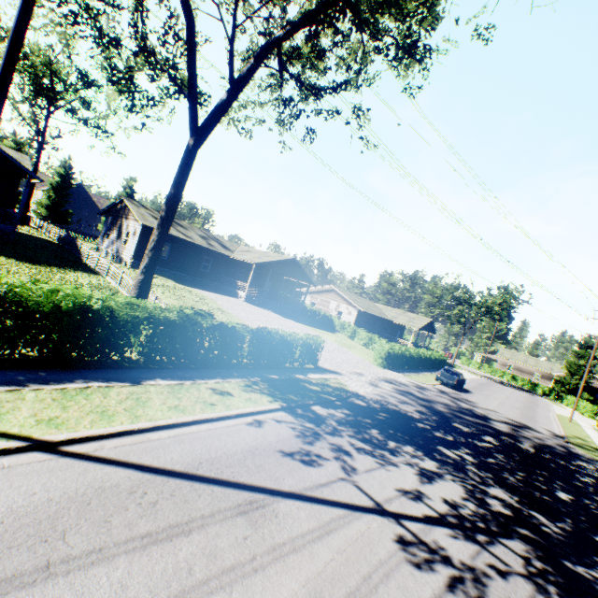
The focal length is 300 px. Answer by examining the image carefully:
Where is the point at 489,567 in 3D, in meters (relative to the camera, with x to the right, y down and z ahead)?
(3.75, 5.29, 5.89)

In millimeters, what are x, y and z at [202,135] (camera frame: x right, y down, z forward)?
(-3707, -6286, 11461)

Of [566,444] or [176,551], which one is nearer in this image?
[176,551]

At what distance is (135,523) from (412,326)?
46167mm

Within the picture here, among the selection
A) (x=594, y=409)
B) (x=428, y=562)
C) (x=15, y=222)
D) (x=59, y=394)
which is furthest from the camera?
(x=594, y=409)

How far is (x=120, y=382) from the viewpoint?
8.32 m

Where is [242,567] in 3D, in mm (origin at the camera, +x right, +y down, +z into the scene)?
(-809, 3846, 4281)

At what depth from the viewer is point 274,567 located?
4438 millimetres

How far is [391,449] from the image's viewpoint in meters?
9.89

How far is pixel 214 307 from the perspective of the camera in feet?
75.9

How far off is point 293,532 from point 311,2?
65.1 ft

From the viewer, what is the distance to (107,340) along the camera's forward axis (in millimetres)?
8852

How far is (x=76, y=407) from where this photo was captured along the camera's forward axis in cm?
655

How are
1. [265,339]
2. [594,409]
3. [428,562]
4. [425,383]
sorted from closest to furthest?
1. [428,562]
2. [265,339]
3. [425,383]
4. [594,409]

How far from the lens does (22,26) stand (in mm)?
4715

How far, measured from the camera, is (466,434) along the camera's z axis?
1435 cm

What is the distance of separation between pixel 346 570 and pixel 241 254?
1300 inches

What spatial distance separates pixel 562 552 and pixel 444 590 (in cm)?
471

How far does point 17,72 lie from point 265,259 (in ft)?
110

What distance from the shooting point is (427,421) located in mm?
14375

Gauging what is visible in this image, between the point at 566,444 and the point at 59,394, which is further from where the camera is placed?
the point at 566,444

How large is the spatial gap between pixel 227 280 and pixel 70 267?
17.0m

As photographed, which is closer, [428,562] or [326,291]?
[428,562]
